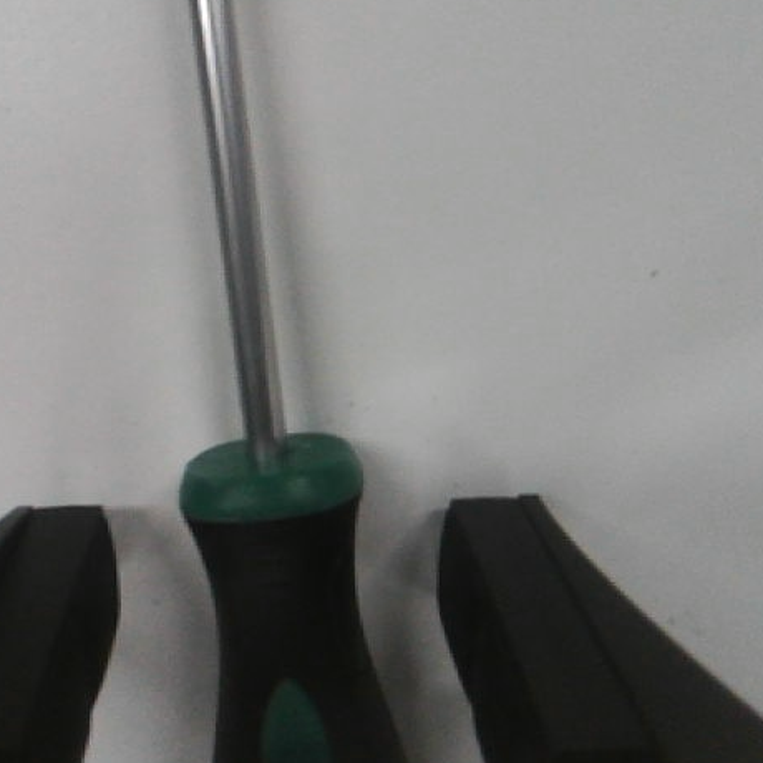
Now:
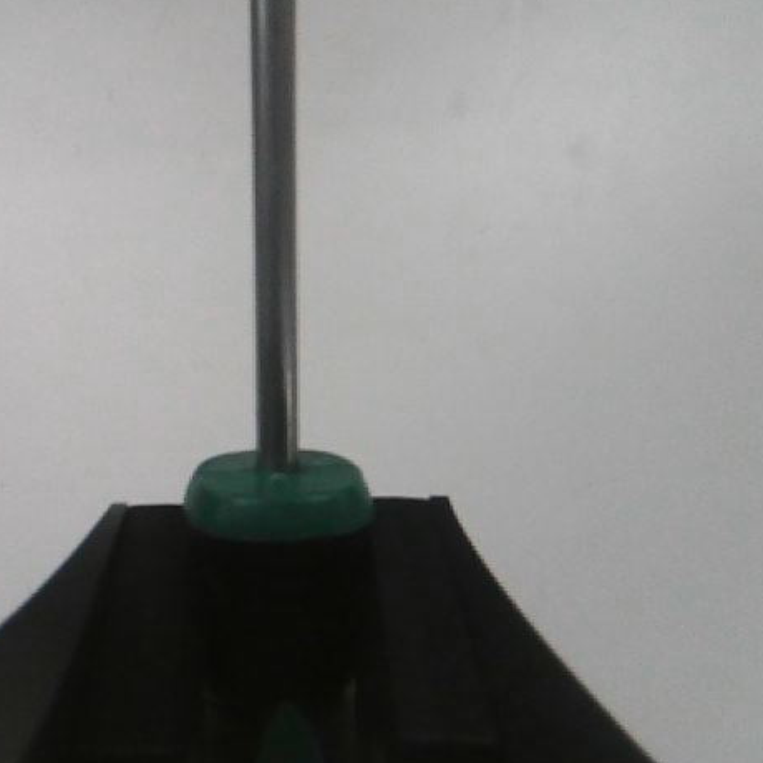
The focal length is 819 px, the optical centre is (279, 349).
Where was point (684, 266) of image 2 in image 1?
out of view
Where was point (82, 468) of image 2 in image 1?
[143, 240]
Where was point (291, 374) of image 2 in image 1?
moved
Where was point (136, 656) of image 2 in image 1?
on the gripper
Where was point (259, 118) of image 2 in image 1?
moved
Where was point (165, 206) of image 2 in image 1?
out of view
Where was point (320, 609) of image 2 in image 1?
moved
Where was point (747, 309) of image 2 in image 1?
out of view
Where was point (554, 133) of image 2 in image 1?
out of view
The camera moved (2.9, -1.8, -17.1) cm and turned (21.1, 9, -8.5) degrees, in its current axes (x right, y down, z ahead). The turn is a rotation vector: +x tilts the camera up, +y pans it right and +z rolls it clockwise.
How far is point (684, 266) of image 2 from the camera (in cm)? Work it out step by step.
Match in image 1: out of view, so can't triangulate
Estimated depth ~ 31.6 cm
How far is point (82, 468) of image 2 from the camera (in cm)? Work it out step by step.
Match in image 1: (143, 240)
Lens distortion: small
With the camera's turn undone = (143, 240) rotated by (-21.1, -9, 8.5) degrees = (-2, 517)
Parallax in x = -2 - 82 = -84 px
Pixels from centre = -2 - 279 = -281 px
Depth = (focal length * move right - pixels from centre * move ahead) / parallax = (819 * 2.9 - (-281) * (-17.1)) / (-84) = (2375.1 - 4805.1) / (-84) = -2430 / (-84) = 28.9 cm
